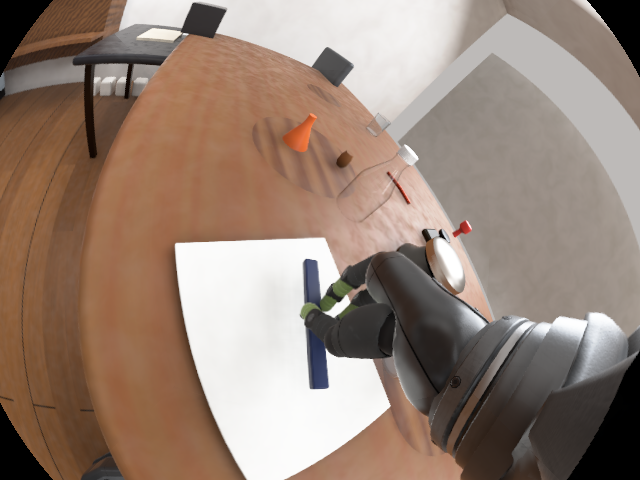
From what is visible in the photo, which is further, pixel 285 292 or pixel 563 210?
pixel 563 210

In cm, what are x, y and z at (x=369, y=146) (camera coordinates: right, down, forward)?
(17.4, -32.8, 69.8)

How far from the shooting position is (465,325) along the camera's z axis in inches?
2.42

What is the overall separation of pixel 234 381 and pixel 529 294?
4.486m

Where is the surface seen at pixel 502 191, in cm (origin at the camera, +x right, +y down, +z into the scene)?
(329.9, -87.7, 286.3)

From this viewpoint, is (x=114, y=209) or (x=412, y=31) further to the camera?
(x=412, y=31)

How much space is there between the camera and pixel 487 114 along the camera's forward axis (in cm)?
282.9

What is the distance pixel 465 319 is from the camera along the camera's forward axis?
2.50 inches

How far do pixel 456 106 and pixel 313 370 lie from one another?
5181 mm

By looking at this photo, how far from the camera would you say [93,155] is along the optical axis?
667 mm

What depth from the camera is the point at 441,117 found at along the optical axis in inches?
143.02

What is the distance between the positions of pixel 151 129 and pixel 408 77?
306.1cm

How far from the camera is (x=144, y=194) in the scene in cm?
19.2

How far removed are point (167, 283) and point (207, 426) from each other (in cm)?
13.9

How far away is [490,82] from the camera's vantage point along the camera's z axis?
2.574m

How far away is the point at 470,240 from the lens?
342.4 centimetres

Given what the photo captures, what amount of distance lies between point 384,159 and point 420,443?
79.8cm

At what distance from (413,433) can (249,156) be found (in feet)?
1.702

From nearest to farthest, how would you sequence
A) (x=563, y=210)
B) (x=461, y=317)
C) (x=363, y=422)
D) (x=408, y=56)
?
(x=461, y=317) < (x=363, y=422) < (x=408, y=56) < (x=563, y=210)

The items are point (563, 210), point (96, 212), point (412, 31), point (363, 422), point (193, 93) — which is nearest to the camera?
point (96, 212)

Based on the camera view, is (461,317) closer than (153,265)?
Yes

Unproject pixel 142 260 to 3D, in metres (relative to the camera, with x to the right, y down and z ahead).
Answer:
(-0.175, 0.020, 0.163)

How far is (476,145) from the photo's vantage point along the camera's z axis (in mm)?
3150
